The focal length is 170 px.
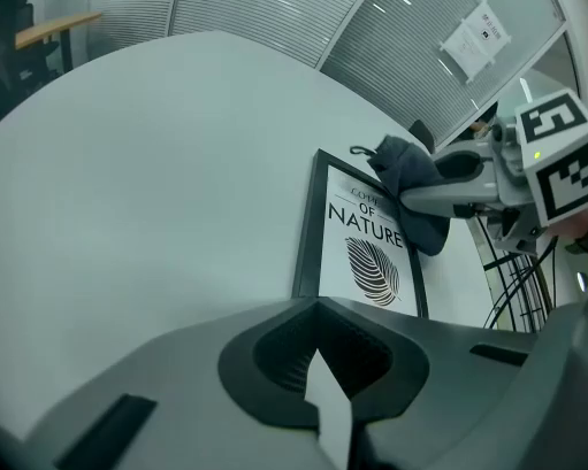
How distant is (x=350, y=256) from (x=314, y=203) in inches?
2.26

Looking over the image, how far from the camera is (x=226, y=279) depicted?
4.16 inches

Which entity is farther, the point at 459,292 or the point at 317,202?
the point at 459,292

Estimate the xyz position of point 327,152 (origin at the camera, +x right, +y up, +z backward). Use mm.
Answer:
(43, 110, -211)

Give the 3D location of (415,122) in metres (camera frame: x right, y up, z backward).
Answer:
(0.675, 0.627, -0.709)

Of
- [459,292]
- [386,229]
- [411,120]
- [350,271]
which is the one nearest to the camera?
[350,271]

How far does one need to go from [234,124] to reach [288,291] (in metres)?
0.178

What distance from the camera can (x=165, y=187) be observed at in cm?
11.2

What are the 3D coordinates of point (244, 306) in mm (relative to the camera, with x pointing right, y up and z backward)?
(-31, -44, -103)

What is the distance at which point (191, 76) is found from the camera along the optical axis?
18.0cm

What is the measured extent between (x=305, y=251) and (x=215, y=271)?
0.064 meters

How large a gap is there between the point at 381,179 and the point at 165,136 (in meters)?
0.218

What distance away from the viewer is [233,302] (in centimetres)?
10.2

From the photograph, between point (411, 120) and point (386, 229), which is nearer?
point (386, 229)

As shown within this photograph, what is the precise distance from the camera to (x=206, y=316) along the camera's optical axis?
93 millimetres

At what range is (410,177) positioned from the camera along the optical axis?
5.73 inches

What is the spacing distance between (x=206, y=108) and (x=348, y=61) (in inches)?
42.56

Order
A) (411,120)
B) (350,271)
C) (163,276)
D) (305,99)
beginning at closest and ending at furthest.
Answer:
1. (163,276)
2. (350,271)
3. (305,99)
4. (411,120)

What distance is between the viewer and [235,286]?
10.6cm

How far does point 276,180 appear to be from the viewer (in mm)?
155

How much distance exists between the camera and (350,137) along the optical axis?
0.873 ft

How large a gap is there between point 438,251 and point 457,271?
0.152 meters

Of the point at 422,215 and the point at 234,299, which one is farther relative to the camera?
the point at 422,215
